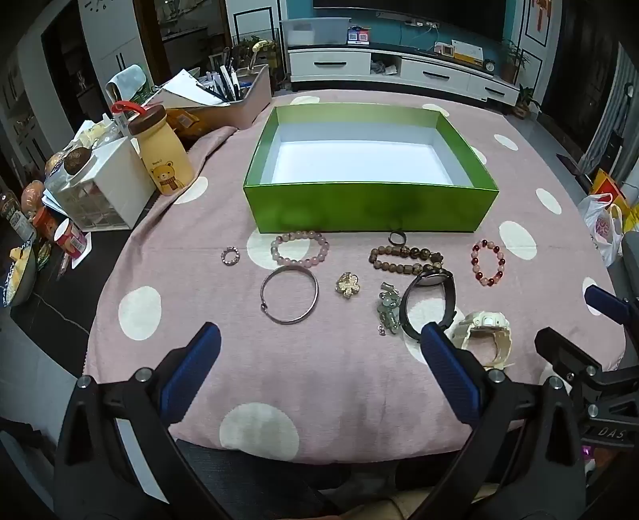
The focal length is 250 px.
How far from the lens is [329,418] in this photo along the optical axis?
17.3 cm

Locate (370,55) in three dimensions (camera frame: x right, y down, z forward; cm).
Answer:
(37.3, -144.4, 133.3)

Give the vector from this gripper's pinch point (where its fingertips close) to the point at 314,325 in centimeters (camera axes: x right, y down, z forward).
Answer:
(-0.5, 3.1, 9.1)

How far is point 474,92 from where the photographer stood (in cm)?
142.6

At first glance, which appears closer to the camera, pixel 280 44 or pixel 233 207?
pixel 233 207

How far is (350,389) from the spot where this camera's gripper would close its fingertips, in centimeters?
10.3

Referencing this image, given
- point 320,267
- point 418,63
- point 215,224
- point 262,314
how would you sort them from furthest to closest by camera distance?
point 418,63 > point 215,224 > point 320,267 > point 262,314

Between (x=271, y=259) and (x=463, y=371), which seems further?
(x=271, y=259)

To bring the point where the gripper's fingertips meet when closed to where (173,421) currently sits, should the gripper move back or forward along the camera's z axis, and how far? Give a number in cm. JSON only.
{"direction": "back", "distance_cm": 7.4}

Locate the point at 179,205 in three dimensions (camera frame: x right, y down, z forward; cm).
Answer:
(-21.1, -7.3, 32.2)

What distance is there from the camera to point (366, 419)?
0.171 metres

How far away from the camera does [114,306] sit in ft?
0.725

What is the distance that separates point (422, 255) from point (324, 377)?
0.161 metres

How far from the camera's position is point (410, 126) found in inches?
13.95

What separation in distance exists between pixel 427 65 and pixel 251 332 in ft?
6.786

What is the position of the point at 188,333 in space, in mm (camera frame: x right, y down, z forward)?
(-135, 82, 217)

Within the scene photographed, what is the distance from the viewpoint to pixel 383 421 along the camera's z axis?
0.553ft

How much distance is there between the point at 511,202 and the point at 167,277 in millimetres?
513

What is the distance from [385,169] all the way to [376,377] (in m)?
0.281

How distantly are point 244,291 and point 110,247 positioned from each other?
10.61 inches

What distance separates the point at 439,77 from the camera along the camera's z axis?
1391mm

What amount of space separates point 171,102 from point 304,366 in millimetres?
447

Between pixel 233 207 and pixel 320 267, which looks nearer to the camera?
pixel 320 267

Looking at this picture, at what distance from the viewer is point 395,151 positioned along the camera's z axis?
36.9cm

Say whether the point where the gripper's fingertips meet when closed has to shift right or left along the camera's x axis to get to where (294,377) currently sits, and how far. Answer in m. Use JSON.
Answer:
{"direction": "left", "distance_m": 0.022}

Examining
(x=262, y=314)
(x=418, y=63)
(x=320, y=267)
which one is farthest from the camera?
(x=418, y=63)

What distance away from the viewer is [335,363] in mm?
201
